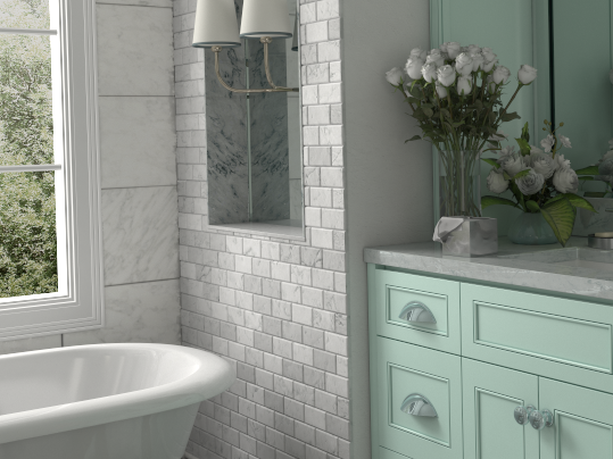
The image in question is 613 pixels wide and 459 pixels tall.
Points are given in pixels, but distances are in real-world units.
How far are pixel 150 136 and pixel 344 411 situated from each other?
4.88 ft

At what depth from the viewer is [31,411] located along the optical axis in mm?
2845

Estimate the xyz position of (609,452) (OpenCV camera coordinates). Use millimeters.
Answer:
(728, 536, 2436)

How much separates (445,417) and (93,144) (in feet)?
5.99

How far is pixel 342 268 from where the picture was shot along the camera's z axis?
319 cm

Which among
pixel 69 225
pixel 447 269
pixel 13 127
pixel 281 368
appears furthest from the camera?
pixel 13 127

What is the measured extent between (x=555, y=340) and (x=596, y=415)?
211 millimetres

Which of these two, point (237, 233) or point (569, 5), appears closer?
point (569, 5)

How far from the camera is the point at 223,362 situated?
3.40m

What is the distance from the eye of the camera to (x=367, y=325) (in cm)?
325

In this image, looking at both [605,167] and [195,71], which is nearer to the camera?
[605,167]

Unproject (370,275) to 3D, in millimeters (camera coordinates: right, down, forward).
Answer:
(203, 145, 3211)

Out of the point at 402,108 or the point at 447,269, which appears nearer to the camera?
the point at 447,269

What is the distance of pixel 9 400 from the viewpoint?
11.7 ft

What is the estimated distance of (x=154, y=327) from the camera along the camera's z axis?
13.7ft

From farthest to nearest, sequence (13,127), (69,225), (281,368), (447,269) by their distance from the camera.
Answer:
(13,127), (69,225), (281,368), (447,269)

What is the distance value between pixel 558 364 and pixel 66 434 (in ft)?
4.51

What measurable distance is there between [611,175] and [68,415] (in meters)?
1.83

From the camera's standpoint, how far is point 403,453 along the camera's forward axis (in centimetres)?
313

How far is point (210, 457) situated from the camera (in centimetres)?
408

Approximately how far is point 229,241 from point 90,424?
1.12 m

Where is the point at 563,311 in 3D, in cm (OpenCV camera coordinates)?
(64, 21, 251)

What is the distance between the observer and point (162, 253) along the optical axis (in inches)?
164
